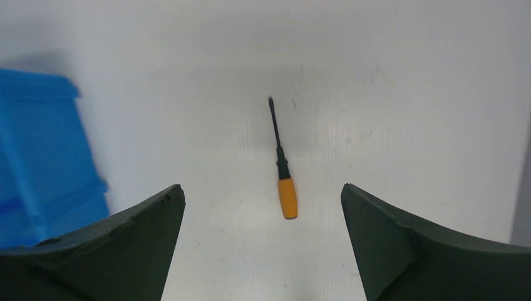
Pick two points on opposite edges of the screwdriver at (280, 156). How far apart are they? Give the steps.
True size ≈ 16.1 cm
Edge pixels: (271, 97), (291, 218)
Size in pixels = √((291 − 271)² + (218 − 97)²) = 123 px
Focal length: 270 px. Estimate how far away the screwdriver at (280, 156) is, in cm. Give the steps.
Depth = focal length × true size ÷ size in pixels = 270 × 16.1 ÷ 123 = 35.3 cm
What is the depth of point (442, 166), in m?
0.348
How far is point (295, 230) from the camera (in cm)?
38.2
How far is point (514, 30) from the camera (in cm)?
31.3
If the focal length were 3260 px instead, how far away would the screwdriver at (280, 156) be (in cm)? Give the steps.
Depth = focal length × true size ÷ size in pixels = 3260 × 16.1 ÷ 123 = 426.7 cm
